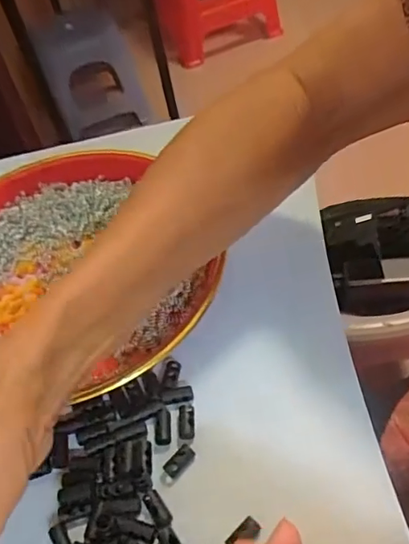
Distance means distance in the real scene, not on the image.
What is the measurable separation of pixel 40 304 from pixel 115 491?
11.6cm

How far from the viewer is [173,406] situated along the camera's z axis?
0.993 feet

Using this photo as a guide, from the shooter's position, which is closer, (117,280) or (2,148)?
(117,280)

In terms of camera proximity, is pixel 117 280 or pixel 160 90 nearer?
pixel 117 280

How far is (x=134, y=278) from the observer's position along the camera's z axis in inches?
9.57

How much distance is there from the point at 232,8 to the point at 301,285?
6.760 ft

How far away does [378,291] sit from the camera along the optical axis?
2.593 ft

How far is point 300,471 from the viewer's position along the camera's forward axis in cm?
27.7

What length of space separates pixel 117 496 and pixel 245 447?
0.074 metres

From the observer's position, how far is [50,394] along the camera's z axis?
0.708 feet

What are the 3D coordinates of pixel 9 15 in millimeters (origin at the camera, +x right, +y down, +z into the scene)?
(-599, -782, 1705)

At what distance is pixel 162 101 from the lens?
7.582 ft

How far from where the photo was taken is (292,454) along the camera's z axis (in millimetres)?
286

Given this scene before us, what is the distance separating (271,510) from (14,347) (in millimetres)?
149

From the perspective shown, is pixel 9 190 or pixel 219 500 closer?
pixel 219 500

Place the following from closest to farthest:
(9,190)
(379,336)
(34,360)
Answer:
(34,360), (9,190), (379,336)

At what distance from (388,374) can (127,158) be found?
583 mm

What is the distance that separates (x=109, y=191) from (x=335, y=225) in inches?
21.06

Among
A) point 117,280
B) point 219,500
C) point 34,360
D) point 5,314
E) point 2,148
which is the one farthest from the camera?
point 2,148

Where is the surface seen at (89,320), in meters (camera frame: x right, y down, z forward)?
(-0.050, 0.022, 0.232)

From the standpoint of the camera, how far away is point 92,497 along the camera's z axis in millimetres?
270

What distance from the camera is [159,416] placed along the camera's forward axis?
295 millimetres

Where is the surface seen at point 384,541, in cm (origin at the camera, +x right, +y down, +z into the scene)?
(8.4, 12.7, 23.6)
